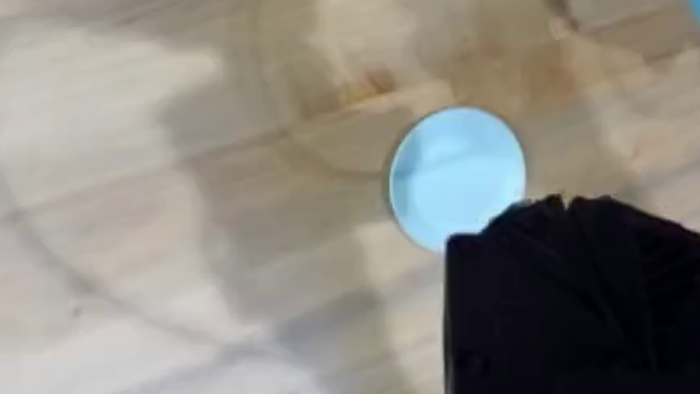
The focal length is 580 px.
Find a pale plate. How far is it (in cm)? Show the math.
Position in the image: (457, 173)
Endpoints: (392, 216), (512, 130)
Apparent size = √((512 − 392)² + (216 − 130)²) = 148 px
Real size ≈ 11.7 cm
Distance from the camera = focal length × real size ÷ apparent size = 580 × 11.7 ÷ 148 = 45.9 cm
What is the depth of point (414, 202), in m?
0.447
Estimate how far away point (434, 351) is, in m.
0.479
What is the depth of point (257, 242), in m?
0.413
